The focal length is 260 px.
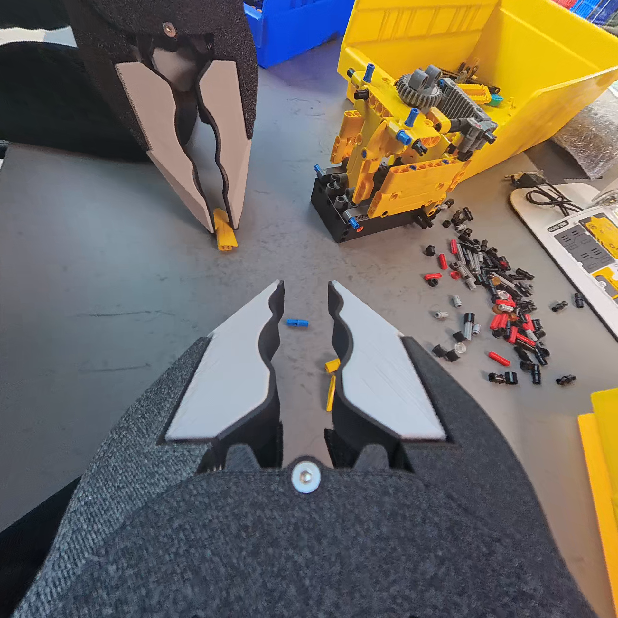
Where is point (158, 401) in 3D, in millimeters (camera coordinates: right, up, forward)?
(-41, -25, 71)

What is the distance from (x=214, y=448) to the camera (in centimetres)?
6.1

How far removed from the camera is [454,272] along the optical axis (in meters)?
0.24

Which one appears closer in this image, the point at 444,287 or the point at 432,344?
the point at 432,344

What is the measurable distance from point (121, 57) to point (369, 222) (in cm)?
18.6

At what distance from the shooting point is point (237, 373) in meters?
0.08

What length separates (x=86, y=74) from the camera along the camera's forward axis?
23.6cm

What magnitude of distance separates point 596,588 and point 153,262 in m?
0.35

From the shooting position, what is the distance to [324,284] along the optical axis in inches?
8.35

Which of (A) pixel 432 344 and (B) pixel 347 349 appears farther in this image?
(A) pixel 432 344

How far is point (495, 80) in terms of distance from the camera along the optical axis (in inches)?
16.09

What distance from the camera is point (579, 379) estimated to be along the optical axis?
0.21m

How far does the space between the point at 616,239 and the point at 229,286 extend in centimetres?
41.4

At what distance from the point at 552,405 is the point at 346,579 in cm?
24.6

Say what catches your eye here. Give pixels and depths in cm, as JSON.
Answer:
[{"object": "instruction sheet", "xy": [588, 247], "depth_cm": 27.9}, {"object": "blue pin", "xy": [297, 322], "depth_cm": 18.7}, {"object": "yellow bin", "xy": [501, 50], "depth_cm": 39.0}, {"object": "blue bin", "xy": [294, 30], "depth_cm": 32.9}, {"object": "wedge", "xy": [224, 234], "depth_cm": 20.7}]

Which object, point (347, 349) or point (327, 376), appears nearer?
point (347, 349)

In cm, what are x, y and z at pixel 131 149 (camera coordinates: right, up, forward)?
(-15.4, 13.8, 22.5)

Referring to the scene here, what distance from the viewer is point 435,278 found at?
0.757 ft
